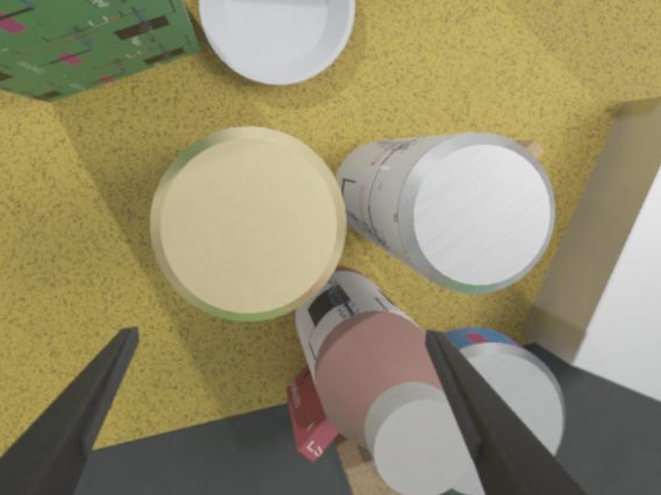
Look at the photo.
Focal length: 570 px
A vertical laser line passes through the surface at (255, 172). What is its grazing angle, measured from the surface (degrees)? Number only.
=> 90
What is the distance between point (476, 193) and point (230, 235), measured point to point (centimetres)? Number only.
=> 8.0
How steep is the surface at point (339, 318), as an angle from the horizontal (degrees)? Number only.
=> 90
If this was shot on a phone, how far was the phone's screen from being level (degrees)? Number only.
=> 13
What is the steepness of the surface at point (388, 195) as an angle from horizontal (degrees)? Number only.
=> 90
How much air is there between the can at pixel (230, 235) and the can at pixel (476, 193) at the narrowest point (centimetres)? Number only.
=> 1.4
